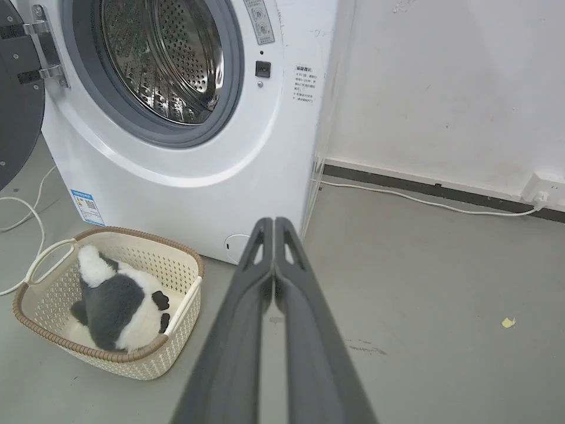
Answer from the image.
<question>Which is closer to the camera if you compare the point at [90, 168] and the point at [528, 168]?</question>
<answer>the point at [90, 168]</answer>
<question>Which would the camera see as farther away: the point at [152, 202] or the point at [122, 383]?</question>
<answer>the point at [152, 202]</answer>
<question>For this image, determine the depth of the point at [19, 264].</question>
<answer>68.4cm</answer>
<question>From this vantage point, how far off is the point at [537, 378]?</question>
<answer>58.8cm</answer>
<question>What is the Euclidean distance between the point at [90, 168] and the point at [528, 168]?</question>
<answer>123.8cm</answer>
